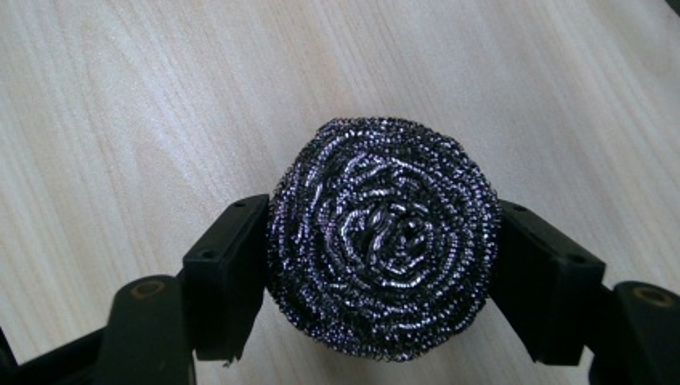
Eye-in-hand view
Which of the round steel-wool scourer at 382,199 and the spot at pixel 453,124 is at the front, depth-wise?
The round steel-wool scourer at 382,199.
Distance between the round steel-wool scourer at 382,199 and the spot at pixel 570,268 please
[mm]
Around 37 mm.
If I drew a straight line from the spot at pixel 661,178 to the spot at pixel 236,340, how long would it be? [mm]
Around 137 mm.
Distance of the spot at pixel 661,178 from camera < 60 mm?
No.
